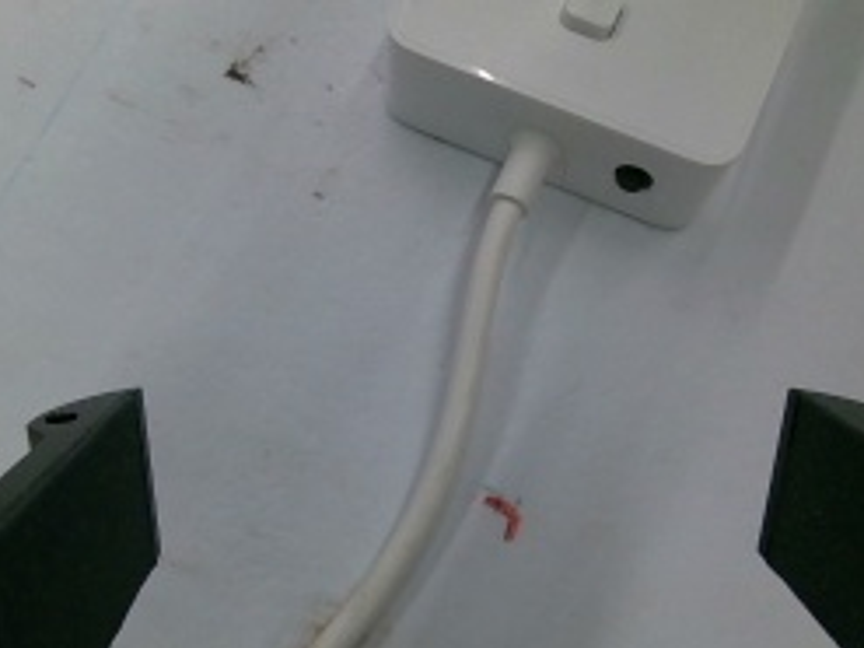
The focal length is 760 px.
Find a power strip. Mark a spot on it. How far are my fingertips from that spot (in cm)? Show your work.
Where the fingertips would meet: pixel (456, 471), depth ≈ 11.4 cm
Power strip: pixel (634, 78), depth ≈ 16.7 cm
Forward = object depth − fingertip depth = 16.7 − 11.4 = 5.3 cm
Right of the fingertips ≈ 4.4 cm
Down from the fingertips ≈ -8.3 cm
Total distance = √(forward² + right² + down²) = √(5.3² + 4.4² + (-8.3)²) = 10.8 cm
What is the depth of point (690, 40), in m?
0.169
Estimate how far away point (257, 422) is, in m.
0.181
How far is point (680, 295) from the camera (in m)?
0.186
